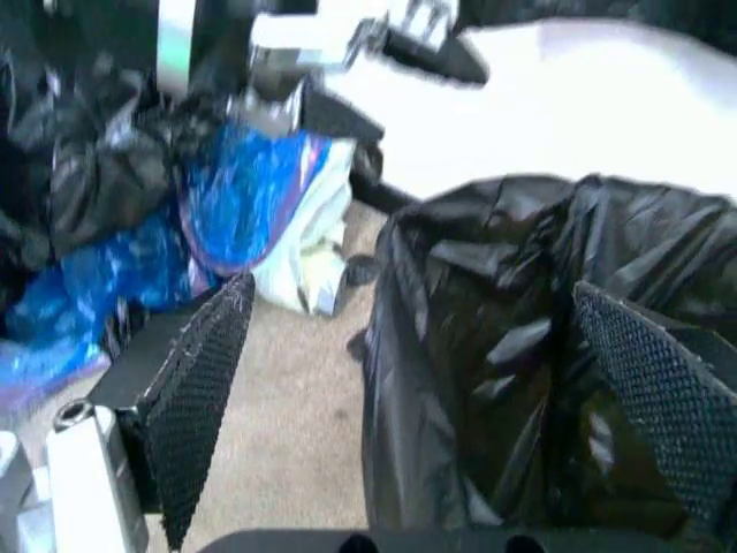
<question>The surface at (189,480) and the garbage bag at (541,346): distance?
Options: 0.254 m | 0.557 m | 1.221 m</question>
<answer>0.254 m</answer>
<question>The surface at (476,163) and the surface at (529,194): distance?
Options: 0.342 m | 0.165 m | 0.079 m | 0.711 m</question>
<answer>0.342 m</answer>
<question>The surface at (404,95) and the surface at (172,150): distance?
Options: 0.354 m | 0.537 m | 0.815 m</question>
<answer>0.354 m</answer>
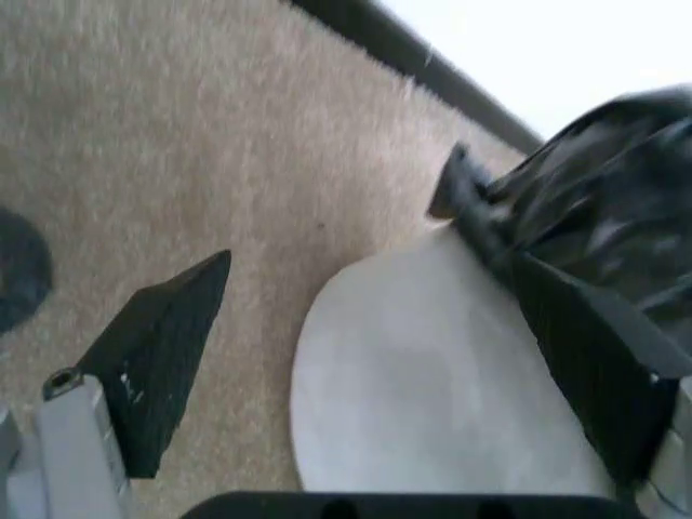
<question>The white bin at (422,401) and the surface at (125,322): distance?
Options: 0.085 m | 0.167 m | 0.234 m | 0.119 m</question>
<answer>0.167 m</answer>
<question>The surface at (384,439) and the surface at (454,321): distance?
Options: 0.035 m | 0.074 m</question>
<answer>0.074 m</answer>
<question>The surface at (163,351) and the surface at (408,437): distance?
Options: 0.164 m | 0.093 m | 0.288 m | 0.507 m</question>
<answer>0.164 m</answer>
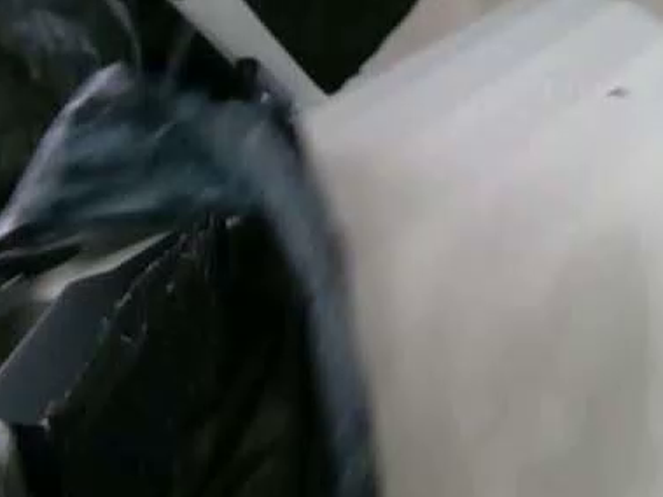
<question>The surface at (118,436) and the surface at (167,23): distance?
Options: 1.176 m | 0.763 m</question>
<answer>0.763 m</answer>
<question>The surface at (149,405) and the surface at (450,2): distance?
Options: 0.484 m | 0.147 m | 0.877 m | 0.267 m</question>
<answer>0.484 m</answer>
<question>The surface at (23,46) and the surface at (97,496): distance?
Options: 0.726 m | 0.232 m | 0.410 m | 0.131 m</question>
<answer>0.726 m</answer>
